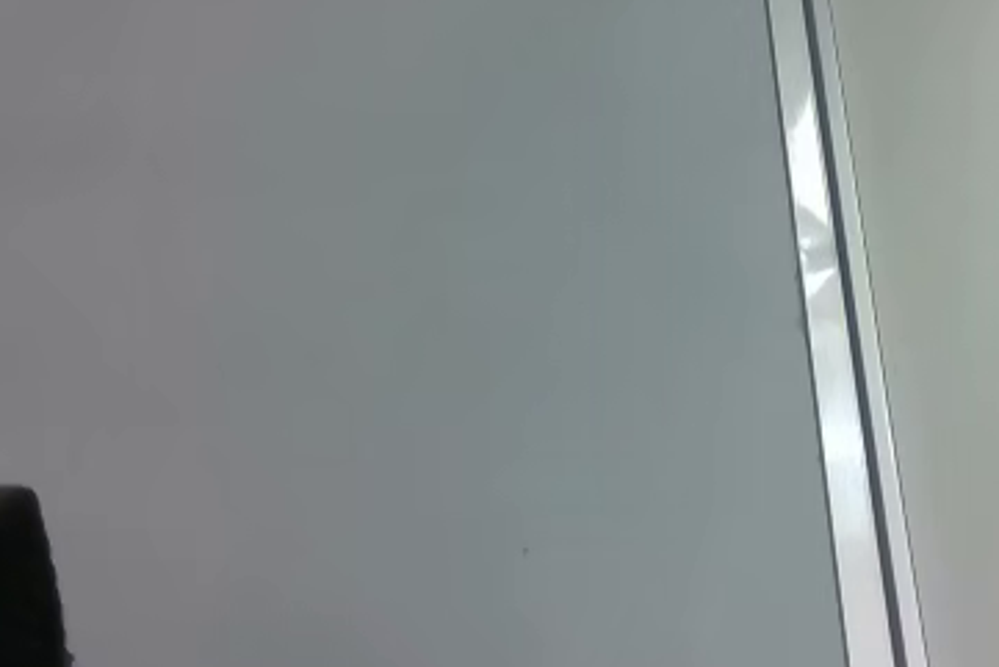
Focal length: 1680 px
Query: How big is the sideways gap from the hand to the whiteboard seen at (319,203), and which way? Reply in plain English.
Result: About 10.1 cm to the left.
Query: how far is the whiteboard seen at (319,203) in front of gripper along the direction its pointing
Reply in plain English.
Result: Something like 31.0 cm.
